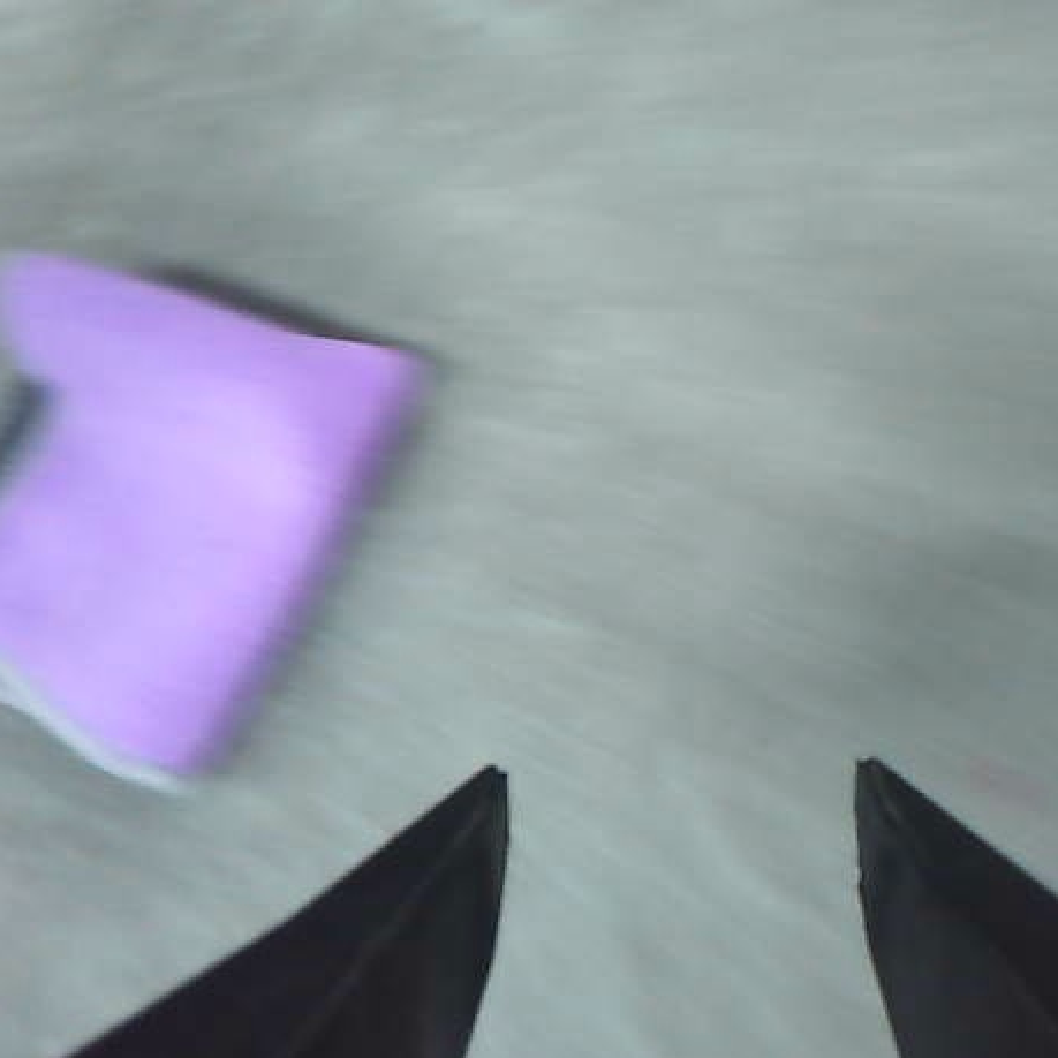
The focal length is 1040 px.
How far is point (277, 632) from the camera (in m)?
0.280
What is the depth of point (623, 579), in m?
0.276
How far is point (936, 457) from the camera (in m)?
0.270
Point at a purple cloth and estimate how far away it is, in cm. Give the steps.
Location: (121, 593)
Edges: (91, 754), (216, 308)
Apparent size = sqrt((216 - 91)**2 + (754 - 308)**2) = 463 px
Physical size ~ 11.6 cm
Distance from the camera = focal length * physical size / apparent size = 1040 * 11.6 / 463 = 26.1 cm
